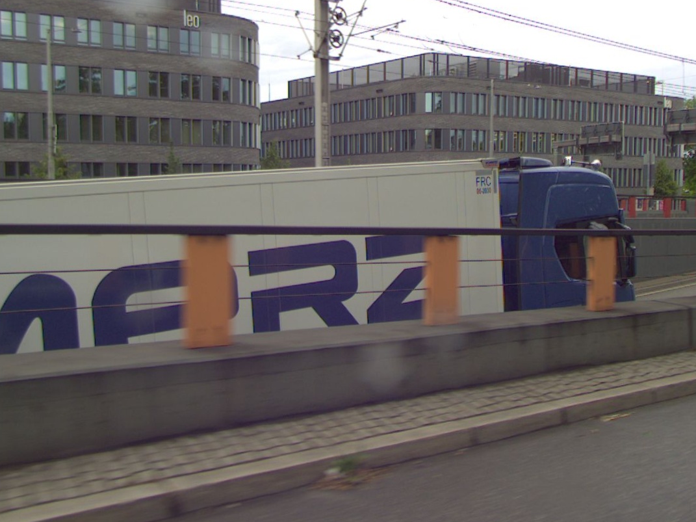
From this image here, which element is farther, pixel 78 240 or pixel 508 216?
pixel 508 216

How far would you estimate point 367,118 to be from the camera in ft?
230

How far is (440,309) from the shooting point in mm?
5190

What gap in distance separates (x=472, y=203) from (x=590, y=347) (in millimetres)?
2240

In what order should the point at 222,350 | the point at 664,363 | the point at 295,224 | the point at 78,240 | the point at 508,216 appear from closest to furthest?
the point at 222,350
the point at 78,240
the point at 295,224
the point at 664,363
the point at 508,216

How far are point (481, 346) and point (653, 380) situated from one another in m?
2.06

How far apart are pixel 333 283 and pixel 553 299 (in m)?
3.48

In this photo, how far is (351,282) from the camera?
652 cm

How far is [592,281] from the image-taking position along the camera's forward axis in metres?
6.27

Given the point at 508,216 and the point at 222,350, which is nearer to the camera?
the point at 222,350

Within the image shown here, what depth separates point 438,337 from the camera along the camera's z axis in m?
5.22

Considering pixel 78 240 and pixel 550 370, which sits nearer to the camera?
pixel 78 240

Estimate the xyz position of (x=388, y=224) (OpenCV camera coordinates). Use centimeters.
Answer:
(43, -37, 671)

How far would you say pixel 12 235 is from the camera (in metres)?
4.77

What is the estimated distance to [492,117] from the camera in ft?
224

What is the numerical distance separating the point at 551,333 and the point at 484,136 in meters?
64.6

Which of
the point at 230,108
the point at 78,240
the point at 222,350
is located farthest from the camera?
the point at 230,108

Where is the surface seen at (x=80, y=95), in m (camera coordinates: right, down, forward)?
(-21.17, -12.55, 49.23)

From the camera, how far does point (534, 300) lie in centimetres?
828

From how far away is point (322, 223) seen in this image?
626 cm

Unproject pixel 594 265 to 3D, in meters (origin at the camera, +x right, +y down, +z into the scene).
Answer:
(2.36, 0.04, 6.24)

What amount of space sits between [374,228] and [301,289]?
40.9 inches

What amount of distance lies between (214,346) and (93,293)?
60.9 inches
